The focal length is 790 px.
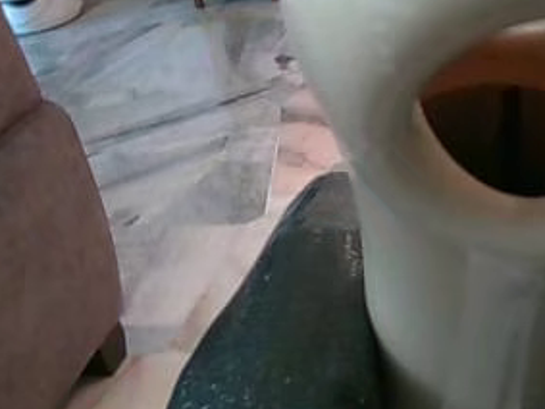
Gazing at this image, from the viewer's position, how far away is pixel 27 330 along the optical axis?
1.02 metres

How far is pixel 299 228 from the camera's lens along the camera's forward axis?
0.07m

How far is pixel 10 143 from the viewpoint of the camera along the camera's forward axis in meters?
0.99

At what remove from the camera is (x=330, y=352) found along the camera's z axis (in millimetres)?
63

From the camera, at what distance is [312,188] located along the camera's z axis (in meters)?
0.08

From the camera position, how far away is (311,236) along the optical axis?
7.3cm

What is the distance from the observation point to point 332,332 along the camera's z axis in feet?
0.21

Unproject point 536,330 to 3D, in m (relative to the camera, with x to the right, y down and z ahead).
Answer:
(0.020, 0.010, 0.058)

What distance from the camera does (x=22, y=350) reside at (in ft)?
3.32

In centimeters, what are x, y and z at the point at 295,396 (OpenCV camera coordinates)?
(0.2, 1.4, 6.0)

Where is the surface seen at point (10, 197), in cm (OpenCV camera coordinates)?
(-30.0, -1.0, 97.9)

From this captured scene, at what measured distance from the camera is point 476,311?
0.06 metres
